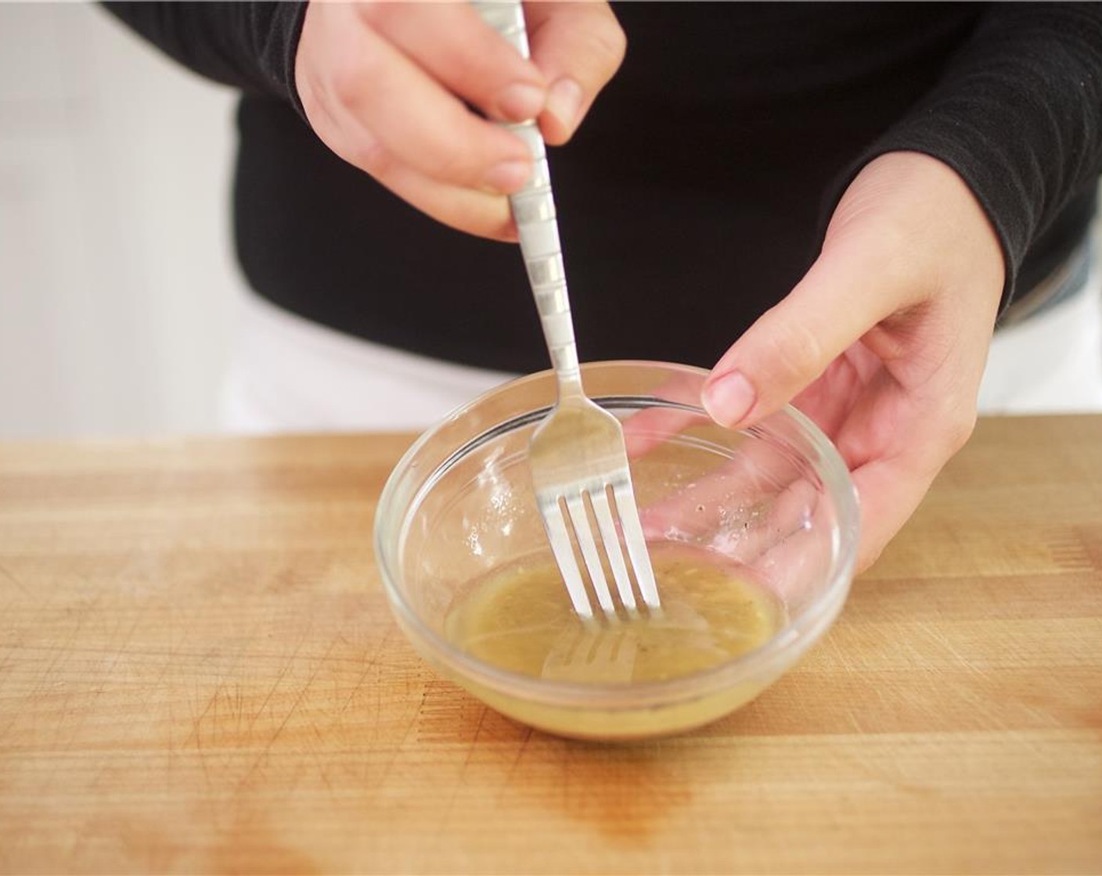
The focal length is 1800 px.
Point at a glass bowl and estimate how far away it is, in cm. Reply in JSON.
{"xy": [679, 500], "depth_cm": 53.9}
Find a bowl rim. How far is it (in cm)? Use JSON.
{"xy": [635, 690], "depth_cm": 44.0}
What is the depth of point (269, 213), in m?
0.683
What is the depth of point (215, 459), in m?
0.628
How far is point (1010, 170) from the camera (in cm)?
53.2
